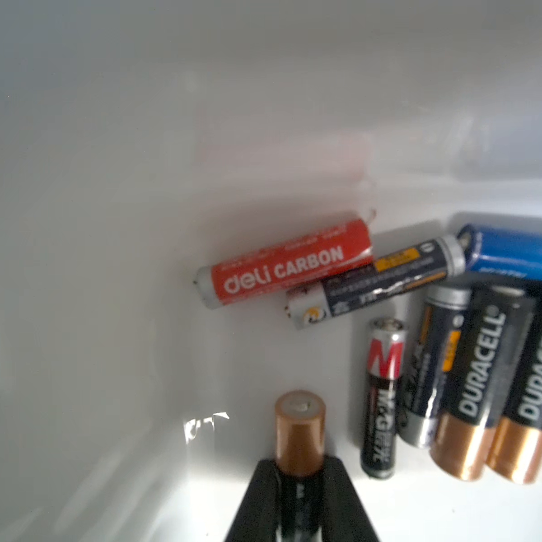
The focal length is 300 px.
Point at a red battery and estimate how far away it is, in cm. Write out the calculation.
Pixel: (330, 251)
Endpoints: (199, 292), (370, 239)
Size in pixels = sqrt((370 - 199)^2 + (292 - 239)^2) = 179 px
Physical size: about 4.3 cm
Depth = focal length * physical size / size in pixels = 300 * 4.3 / 179 = 7.2 cm
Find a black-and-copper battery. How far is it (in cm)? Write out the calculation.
Pixel: (502, 306)
Endpoints: (452, 475), (508, 286)
Size in pixels = sqrt((508 - 452)^2 + (475 - 286)^2) = 197 px
Physical size: about 4.8 cm
Depth = focal length * physical size / size in pixels = 300 * 4.8 / 197 = 7.3 cm
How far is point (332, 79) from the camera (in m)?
0.066
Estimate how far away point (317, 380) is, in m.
0.085
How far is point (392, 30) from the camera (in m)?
0.063
